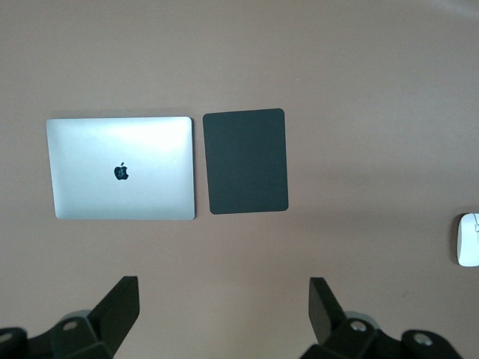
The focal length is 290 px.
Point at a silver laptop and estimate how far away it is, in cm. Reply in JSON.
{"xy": [120, 168], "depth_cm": 60.3}
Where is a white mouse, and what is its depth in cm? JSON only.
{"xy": [468, 232], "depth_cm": 57.4}
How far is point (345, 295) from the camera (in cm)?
62.7
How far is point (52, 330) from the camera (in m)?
0.102
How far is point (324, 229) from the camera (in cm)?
60.9
